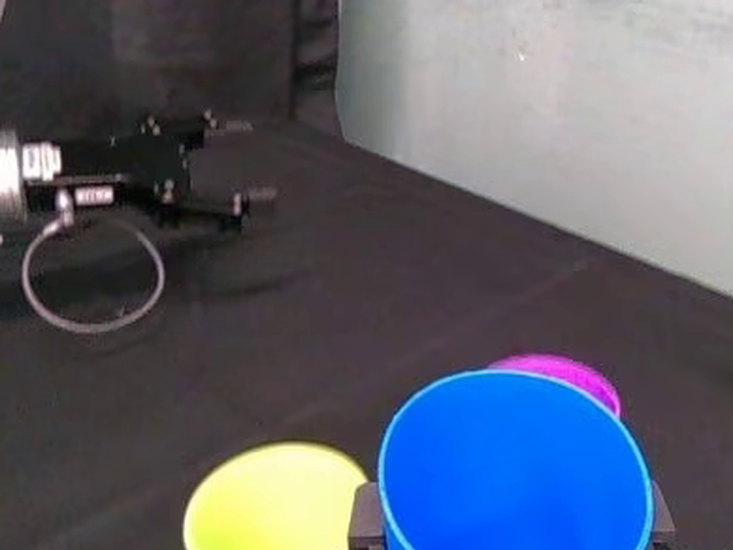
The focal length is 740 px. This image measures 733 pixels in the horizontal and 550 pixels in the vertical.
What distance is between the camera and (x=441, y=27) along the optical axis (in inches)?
43.16

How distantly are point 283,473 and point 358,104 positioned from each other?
1.105 metres

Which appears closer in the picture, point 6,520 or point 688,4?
point 6,520

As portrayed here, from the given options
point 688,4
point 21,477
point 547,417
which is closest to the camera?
point 547,417

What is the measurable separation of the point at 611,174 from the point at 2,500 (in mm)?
754

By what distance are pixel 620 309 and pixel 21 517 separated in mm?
391

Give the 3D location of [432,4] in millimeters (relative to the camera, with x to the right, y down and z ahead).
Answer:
(99, -400, 1097)

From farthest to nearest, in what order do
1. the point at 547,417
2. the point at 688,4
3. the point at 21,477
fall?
the point at 688,4 > the point at 21,477 > the point at 547,417

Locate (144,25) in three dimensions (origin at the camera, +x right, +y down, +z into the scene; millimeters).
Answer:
(-255, -290, 900)

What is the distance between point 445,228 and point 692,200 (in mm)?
351

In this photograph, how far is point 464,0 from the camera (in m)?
1.040

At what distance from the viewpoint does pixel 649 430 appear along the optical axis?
1.333ft

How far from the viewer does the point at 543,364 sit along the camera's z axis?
33.7cm

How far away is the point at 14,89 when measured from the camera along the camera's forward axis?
0.842 m

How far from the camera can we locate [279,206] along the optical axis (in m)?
0.719

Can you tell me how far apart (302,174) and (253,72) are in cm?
26.2

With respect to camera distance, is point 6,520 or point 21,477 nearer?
point 6,520

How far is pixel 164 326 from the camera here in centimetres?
53.2

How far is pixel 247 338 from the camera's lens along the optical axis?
51.3cm

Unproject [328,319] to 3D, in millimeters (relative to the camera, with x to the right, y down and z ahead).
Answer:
(-25, 31, 531)

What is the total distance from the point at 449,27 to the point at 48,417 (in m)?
0.831

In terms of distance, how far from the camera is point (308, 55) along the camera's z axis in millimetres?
1007

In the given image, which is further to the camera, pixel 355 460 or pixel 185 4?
pixel 185 4
